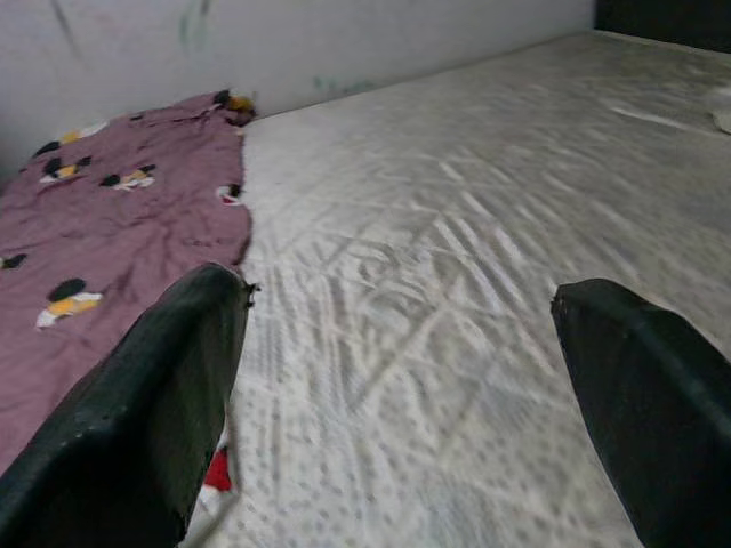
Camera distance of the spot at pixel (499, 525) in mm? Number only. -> 342
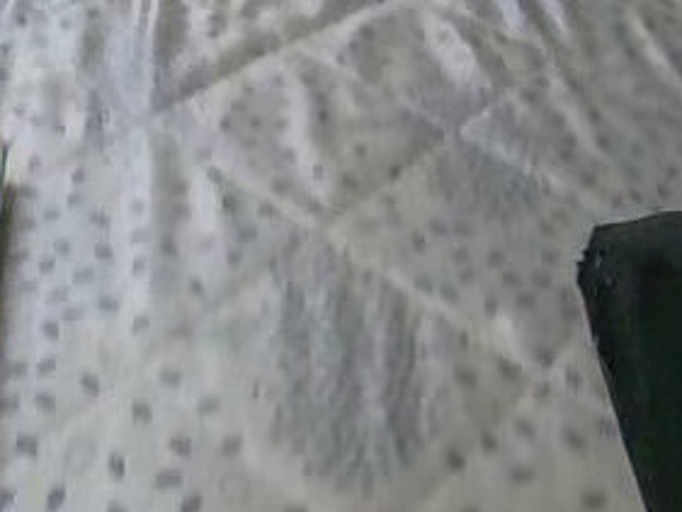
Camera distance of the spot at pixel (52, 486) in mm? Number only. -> 292
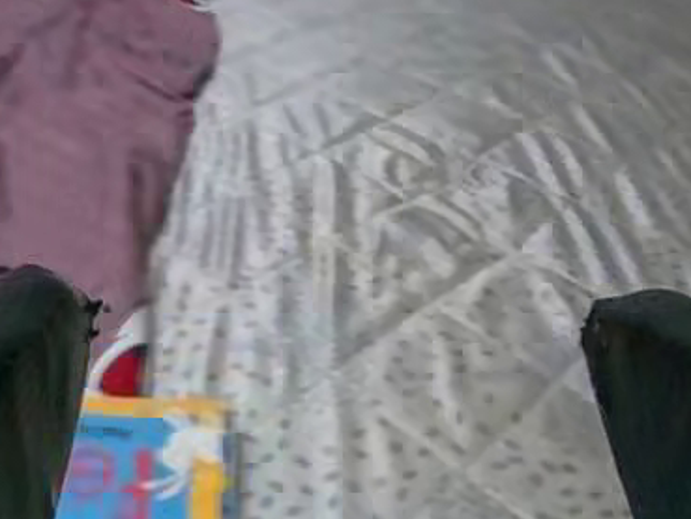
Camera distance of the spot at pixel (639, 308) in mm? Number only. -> 95
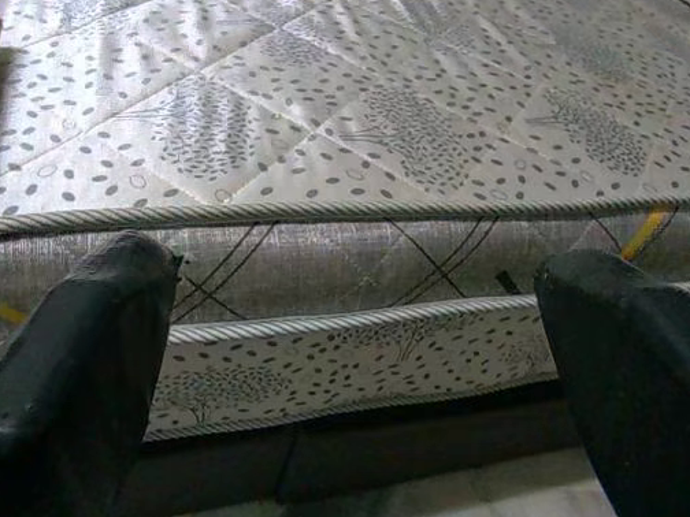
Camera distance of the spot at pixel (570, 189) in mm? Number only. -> 388
